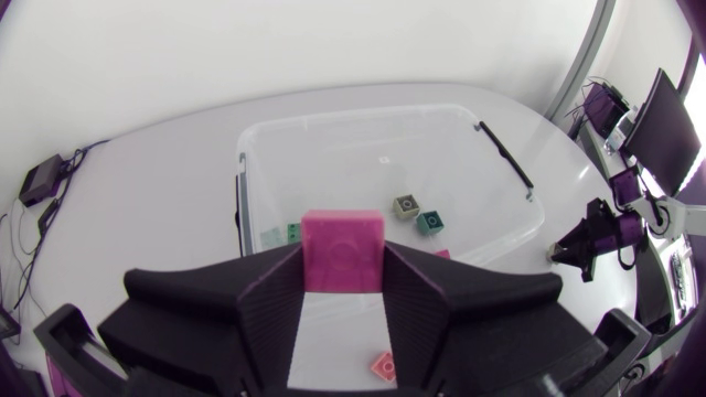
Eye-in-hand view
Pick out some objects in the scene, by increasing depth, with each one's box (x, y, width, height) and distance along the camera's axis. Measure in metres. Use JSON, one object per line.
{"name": "clear plastic bin", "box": [237, 105, 307, 161], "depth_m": 0.310}
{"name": "green toy block", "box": [287, 223, 14, 21], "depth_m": 0.333}
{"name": "green toy block", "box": [416, 211, 29, 24], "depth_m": 0.358}
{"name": "green toy block", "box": [393, 194, 27, 25], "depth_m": 0.373}

